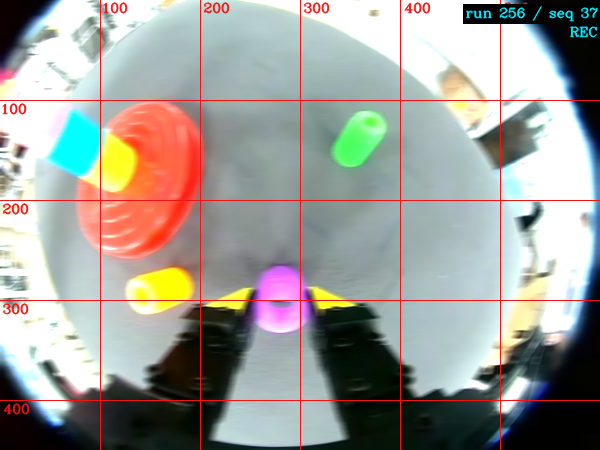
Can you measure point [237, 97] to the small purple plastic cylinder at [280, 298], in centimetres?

roughly 19.7 cm

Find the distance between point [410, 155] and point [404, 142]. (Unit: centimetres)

About 1.5 cm.

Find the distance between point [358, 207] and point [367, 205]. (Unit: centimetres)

Around 0.9 cm.

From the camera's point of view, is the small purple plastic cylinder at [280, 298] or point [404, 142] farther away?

Point [404, 142], it's more distant.

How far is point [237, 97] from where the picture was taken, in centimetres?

Depth: 17.9 cm.

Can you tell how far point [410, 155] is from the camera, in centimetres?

Looks like 18.0 cm.

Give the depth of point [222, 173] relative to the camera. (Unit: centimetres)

Its depth is about 16.7 cm.

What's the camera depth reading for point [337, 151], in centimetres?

16.9 cm from the camera.

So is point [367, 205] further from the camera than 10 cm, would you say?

yes

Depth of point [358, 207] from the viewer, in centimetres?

Depth: 16.9 cm.

